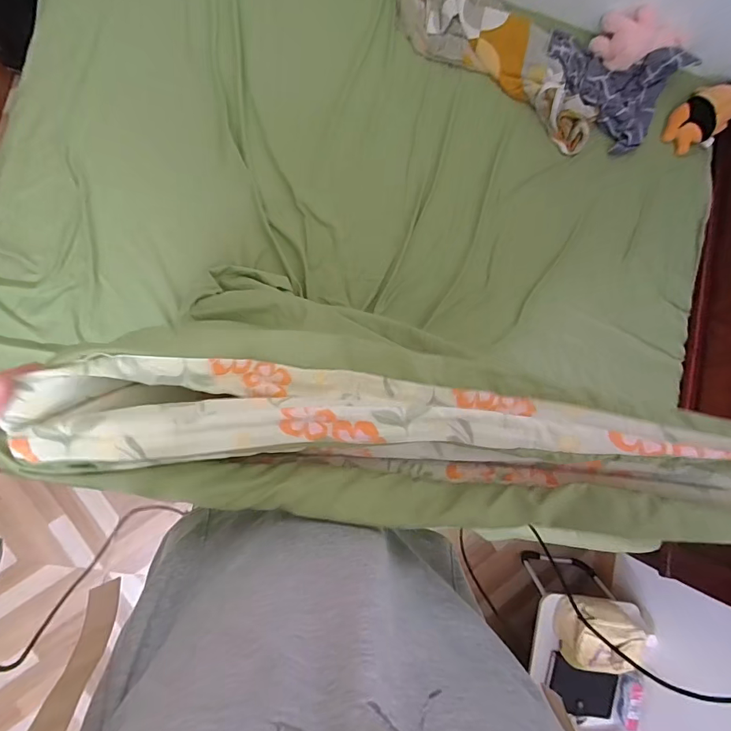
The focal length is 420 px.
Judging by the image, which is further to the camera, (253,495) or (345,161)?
(345,161)

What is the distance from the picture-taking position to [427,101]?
1200 millimetres

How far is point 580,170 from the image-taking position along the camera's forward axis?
1.332 meters

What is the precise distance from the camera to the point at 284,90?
108.4 centimetres

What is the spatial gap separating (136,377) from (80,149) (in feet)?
2.859

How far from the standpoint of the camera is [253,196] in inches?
41.44

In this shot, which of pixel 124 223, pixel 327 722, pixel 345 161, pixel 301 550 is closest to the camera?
pixel 327 722

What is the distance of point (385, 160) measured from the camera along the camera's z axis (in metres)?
1.147

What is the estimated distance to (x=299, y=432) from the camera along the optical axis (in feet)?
1.319

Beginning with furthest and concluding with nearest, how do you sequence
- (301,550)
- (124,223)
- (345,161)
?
(345,161) > (124,223) > (301,550)

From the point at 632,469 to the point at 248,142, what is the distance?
3.561 ft

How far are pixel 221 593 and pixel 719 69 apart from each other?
203.9 centimetres

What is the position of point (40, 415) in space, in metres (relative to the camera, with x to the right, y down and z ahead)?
(-0.296, 0.045, 0.380)

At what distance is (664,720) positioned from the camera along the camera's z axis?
58.43 inches

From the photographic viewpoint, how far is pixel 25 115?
950mm

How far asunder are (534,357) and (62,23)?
1.497 metres

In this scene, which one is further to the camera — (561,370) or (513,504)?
(561,370)

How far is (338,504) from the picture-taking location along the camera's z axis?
431mm

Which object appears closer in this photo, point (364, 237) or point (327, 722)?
point (327, 722)

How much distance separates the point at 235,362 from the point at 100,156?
868 millimetres

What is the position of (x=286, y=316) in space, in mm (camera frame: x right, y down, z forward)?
(-180, -112, 946)

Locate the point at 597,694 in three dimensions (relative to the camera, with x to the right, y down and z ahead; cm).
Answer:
(85.3, 121.0, 153.7)

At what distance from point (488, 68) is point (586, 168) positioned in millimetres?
435
